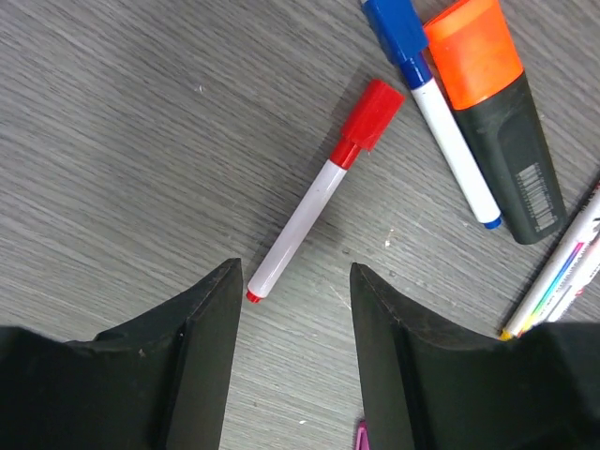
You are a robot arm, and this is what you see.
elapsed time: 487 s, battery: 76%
Hey, is the hand aimed at the red cap at (373, 114) to within about 24 mm? no
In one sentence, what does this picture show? It shows a black two-fingered gripper above a grey wood-grain surface with several markers and pens on it.
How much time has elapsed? The elapsed time is 487 s.
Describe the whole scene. A white marker with a red cap lies on a grey wood-grain surface, with two black gripper fingers reaching in from the bottom edge. To its upper right are a white marker with a blue cap and a dark, flat highlighter with an orange cap. More white pens are partly visible at the right edge, and a small bit of something pink shows at the bottom.
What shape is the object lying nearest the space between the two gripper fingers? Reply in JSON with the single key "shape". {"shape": "long thin cylinder"}
